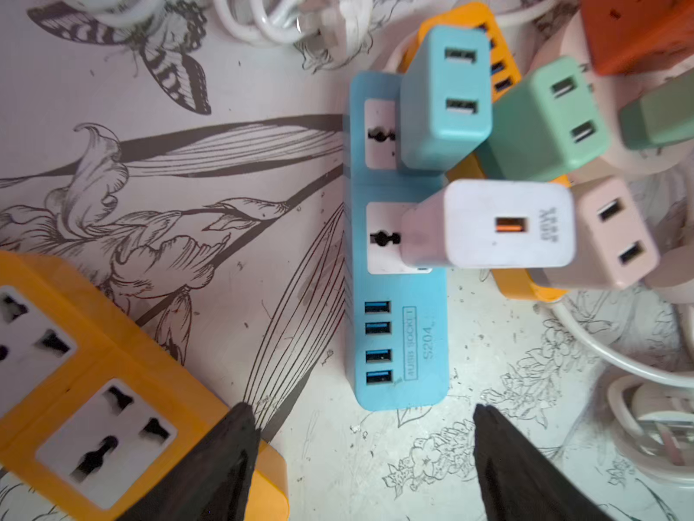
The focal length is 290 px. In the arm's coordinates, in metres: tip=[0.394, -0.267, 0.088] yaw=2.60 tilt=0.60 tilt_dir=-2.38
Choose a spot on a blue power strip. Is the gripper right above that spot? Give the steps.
Blue power strip: at (396, 335)
Where the gripper would land: (351, 379)
Error right in the picture ≈ 0.022 m
Error up in the picture ≈ 0.018 m
Picture right, in the arm's axes = (cos(yaw), sin(yaw)) = (cos(2.60), sin(2.60)) = (-0.857, 0.516)
Picture up, in the arm's axes = (-sin(yaw), cos(yaw)) = (-0.516, -0.857)
Move = error right * picture right + error up * picture up = 0.022 * (-0.857, 0.516) + 0.018 * (-0.516, -0.857) = (-0.028, -0.004) m
New position = tip + move = (0.394, -0.267) + (-0.028, -0.004) = (0.366, -0.271) m
Length of the move = sqrt((-0.028)^2 + (-0.004)^2) = 0.028 m
Lined up (within 0.02 m)? 0.028 >= 0.02, so no
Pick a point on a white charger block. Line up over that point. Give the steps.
White charger block: at (489, 223)
Where the gripper would land: (351, 379)
Error right in the picture ≈ 0.043 m
Error up in the picture ≈ 0.061 m
Picture right, in the arm's axes = (cos(yaw), sin(yaw)) = (cos(2.60), sin(2.60)) = (-0.857, 0.516)
Picture up, in the arm's axes = (-sin(yaw), cos(yaw)) = (-0.516, -0.857)
Move = error right * picture right + error up * picture up = 0.043 * (-0.857, 0.516) + 0.061 * (-0.516, -0.857) = (-0.068, -0.030) m
New position = tip + move = (0.394, -0.267) + (-0.068, -0.030) = (0.326, -0.297) m
Length of the move = sqrt((-0.068)^2 + (-0.030)^2) = 0.074 m
Already lined up (within 0.02 m)? 0.074 >= 0.02, so no
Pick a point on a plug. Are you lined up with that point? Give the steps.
Plug: at (616, 255)
Where the gripper would land: (351, 379)
Error right in the picture ≈ 0.101 m
Error up in the picture ≈ 0.051 m
Picture right, in the arm's axes = (cos(yaw), sin(yaw)) = (cos(2.60), sin(2.60)) = (-0.857, 0.516)
Picture up, in the arm's axes = (-sin(yaw), cos(yaw)) = (-0.516, -0.857)
Move = error right * picture right + error up * picture up = 0.101 * (-0.857, 0.516) + 0.051 * (-0.516, -0.857) = (-0.113, 0.008) m
New position = tip + move = (0.394, -0.267) + (-0.113, 0.008) = (0.281, -0.259) m
Length of the move = sqrt((-0.113)^2 + 0.008^2) = 0.113 m
Lined up (within 0.02 m)? 0.113 >= 0.02, so no
